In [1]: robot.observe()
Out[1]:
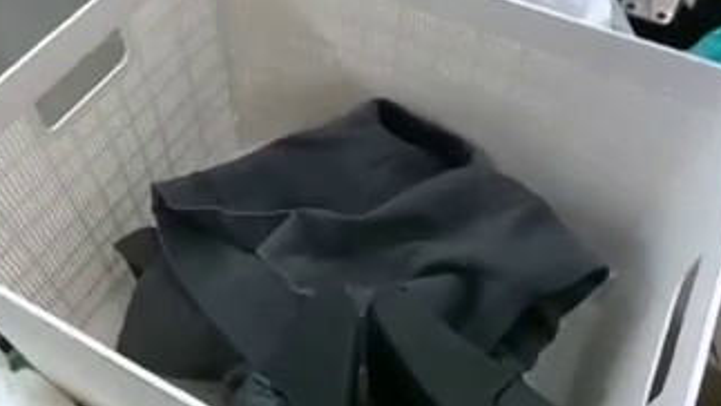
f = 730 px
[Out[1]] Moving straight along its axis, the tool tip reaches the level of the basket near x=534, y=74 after 34.6 cm.
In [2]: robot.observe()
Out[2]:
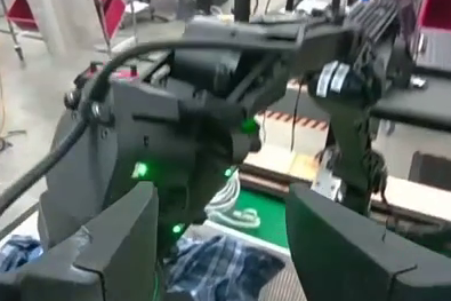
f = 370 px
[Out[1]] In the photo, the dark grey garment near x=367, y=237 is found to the right of the gripper.
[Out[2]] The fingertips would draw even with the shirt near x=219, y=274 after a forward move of 23.4 cm.
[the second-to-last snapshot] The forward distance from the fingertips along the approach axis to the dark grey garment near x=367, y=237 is 26.7 cm.
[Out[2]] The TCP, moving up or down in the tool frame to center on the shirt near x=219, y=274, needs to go 23.0 cm down.
